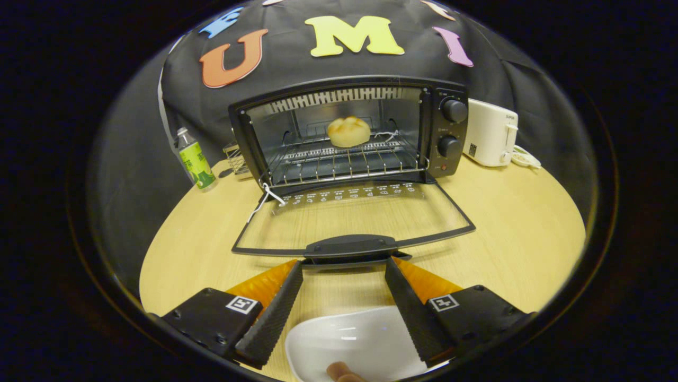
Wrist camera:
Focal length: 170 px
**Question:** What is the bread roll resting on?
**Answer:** The oven's wire rack

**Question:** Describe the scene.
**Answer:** A two-jawed gripper faces a black toaster oven with its door open and a pale roll inside. The oven sits on a light wooden table, with a bottle to its left, a white appliance to its right and a white dish in front. Colorful letters hang on a dark cloth behind it.

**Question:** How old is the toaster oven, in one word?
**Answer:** Unknown

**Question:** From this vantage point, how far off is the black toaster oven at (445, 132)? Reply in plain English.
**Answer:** In camera coordinates, the black toaster oven at (445, 132) has a depth of 185 mm.

